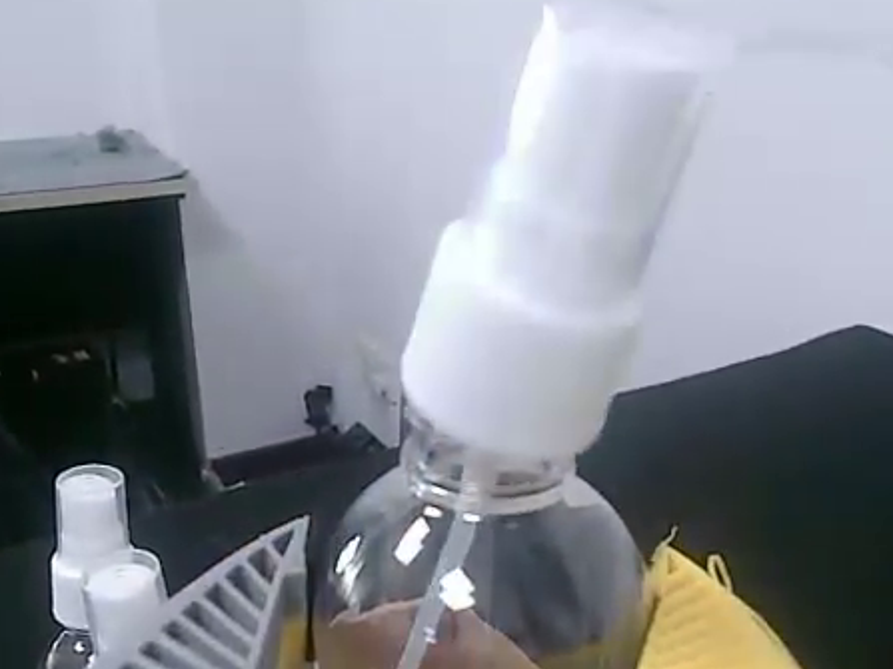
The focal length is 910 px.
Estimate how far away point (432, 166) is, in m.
1.225
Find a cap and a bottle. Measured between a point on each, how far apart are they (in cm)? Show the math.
Cap: pixel (90, 490), depth: about 23.2 cm
Bottle: pixel (484, 606), depth: about 10.4 cm
Gap across the image: about 9.2 cm
Depth gap = 23.2 - 10.4 = 12.8 cm
Distance = sqrt(gap across the image^2 + depth gap^2) = sqrt(9.2^2 + 12.8^2) = 15.8 cm
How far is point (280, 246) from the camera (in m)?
1.609
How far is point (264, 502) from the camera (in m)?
0.498
